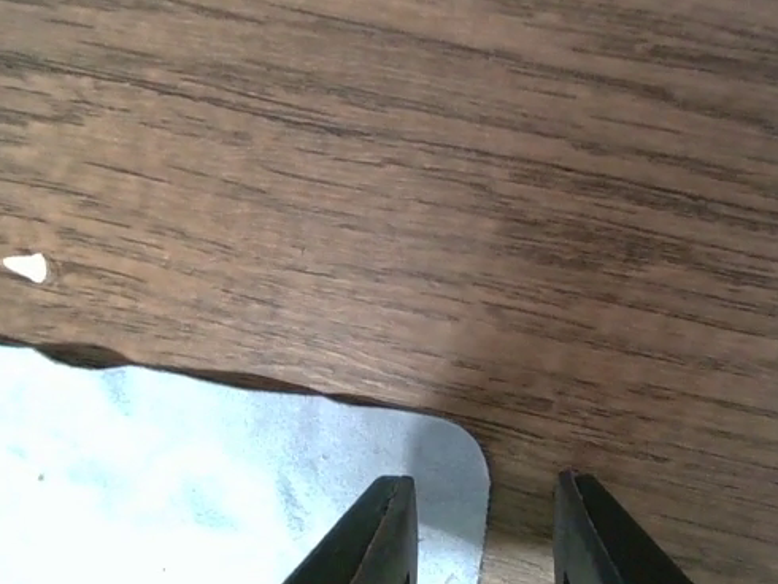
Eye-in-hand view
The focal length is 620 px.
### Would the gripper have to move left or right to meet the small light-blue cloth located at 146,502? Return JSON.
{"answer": "left"}

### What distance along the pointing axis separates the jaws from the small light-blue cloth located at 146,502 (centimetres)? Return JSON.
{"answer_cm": 1.0}

